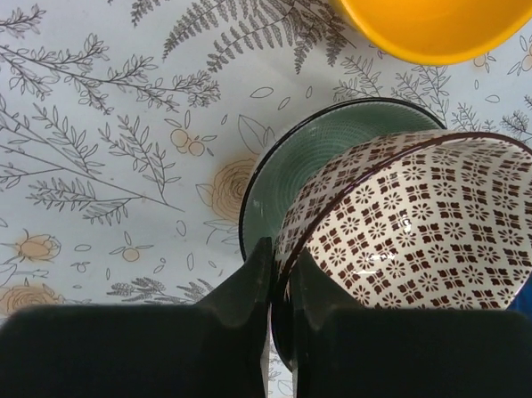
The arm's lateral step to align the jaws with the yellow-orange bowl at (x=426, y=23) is six centimetres to the right.
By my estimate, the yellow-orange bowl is sixteen centimetres from the camera.
